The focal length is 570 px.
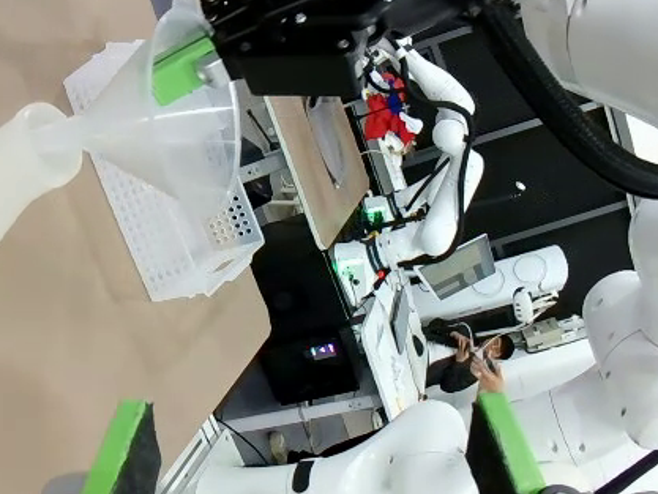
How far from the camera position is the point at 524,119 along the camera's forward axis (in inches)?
176.16

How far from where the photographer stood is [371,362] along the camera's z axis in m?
1.82

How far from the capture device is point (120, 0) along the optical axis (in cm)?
73.4

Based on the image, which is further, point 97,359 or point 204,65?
point 97,359

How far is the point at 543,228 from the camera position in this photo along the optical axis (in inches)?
179.67

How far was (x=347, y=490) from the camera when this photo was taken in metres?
0.72

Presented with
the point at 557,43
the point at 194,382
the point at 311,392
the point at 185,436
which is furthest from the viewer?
the point at 311,392

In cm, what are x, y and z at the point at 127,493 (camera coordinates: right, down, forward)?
(-4.4, 5.4, 11.2)

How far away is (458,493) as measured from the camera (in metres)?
0.62

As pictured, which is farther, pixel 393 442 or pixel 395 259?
pixel 395 259

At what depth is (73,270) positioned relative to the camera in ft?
1.65

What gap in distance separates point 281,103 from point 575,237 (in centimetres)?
353.0

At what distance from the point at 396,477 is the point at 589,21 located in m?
0.59

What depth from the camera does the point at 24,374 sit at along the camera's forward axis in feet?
1.33

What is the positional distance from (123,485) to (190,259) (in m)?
0.51

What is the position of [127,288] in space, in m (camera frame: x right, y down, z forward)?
(-0.215, 0.044, 0.581)

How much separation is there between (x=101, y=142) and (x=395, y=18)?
16.3cm

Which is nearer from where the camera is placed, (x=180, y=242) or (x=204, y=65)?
(x=204, y=65)

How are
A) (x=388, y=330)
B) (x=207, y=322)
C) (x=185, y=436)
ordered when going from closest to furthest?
(x=185, y=436)
(x=207, y=322)
(x=388, y=330)

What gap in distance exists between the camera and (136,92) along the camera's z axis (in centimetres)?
26.4

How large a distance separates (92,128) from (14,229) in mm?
231

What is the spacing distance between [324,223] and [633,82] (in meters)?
1.56

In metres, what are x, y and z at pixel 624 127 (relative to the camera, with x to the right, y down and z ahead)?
(2.374, -0.964, 4.106)
